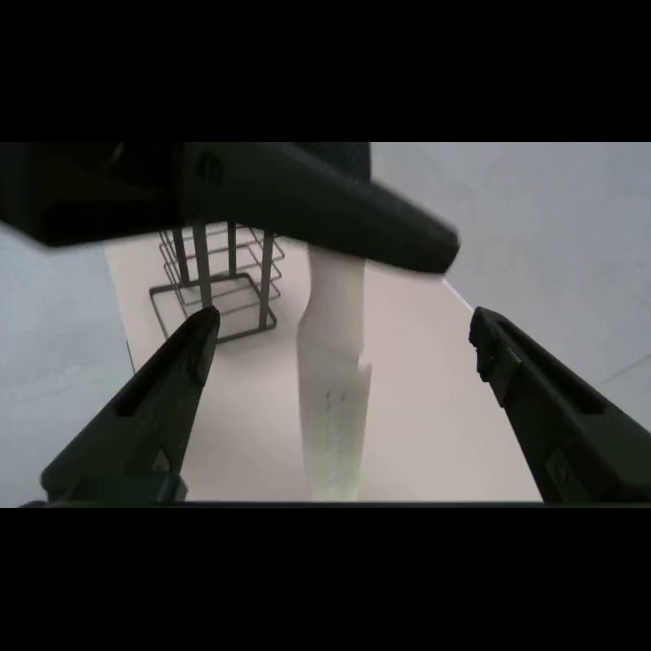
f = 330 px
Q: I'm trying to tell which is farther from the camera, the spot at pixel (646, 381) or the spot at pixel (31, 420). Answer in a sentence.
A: Of the spot at pixel (646, 381) and the spot at pixel (31, 420), the camera is farther from the spot at pixel (31, 420).
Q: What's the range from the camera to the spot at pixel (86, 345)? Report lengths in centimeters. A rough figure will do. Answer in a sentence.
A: The range from the camera to the spot at pixel (86, 345) is 118 centimeters.
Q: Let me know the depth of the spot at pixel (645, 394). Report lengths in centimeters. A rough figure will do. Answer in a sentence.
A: Along the camera's viewing axis, the spot at pixel (645, 394) is 43 centimeters out.
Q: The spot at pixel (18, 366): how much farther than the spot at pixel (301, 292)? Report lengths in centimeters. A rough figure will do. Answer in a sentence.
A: Seen from the camera, the spot at pixel (18, 366) lies further off than the spot at pixel (301, 292) by about 61 centimeters.
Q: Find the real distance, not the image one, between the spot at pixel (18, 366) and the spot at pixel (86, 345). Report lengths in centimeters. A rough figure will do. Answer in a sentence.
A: Taking depth into account, the spot at pixel (18, 366) and the spot at pixel (86, 345) are 20 centimeters apart.
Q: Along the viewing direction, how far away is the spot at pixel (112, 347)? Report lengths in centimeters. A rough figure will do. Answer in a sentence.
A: The picture puts the spot at pixel (112, 347) at a depth of 119 centimeters.
